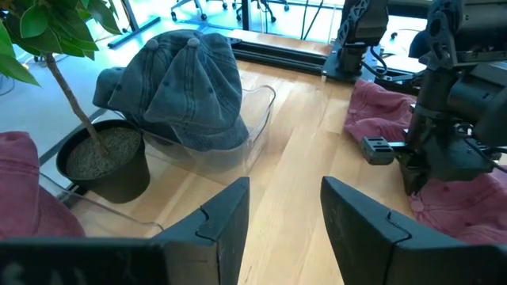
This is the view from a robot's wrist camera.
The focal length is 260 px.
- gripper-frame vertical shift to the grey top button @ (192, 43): 7 cm up.
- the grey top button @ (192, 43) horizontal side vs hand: Left.
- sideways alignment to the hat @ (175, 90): 12 cm left.
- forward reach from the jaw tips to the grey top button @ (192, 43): 29 cm.
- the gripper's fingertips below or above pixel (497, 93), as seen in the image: Below.
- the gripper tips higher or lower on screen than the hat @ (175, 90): Lower.
